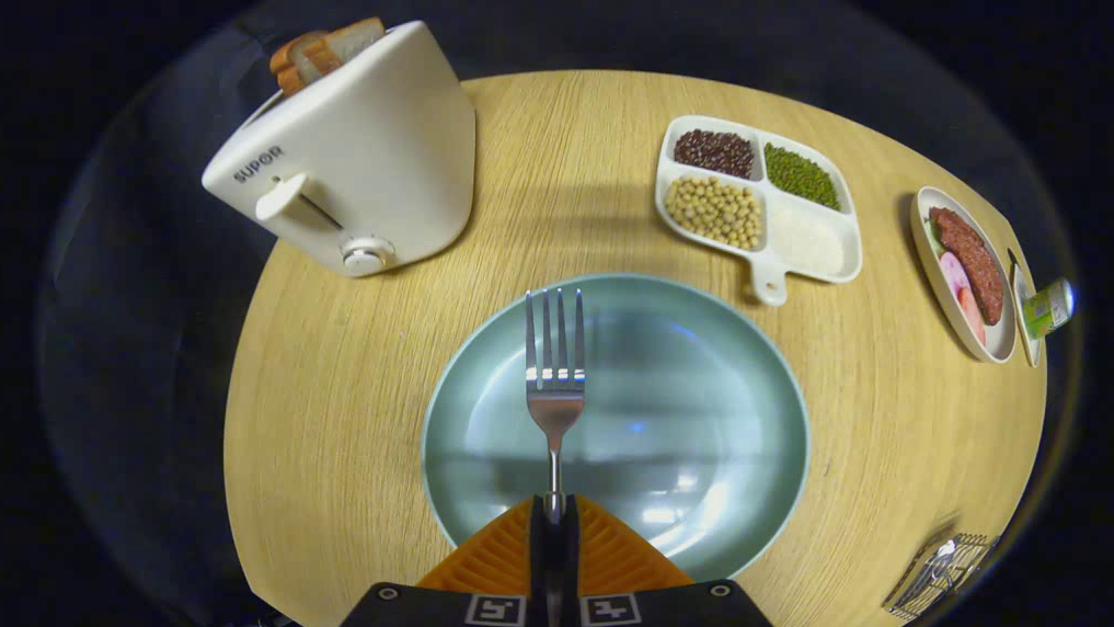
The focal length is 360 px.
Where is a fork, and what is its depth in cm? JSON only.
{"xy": [569, 403], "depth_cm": 14.6}
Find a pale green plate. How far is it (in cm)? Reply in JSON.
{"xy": [685, 449], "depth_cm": 17.8}
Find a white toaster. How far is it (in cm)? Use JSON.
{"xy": [344, 164], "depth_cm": 12.4}
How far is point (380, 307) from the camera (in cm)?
23.7
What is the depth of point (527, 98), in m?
0.29
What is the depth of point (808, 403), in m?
0.18
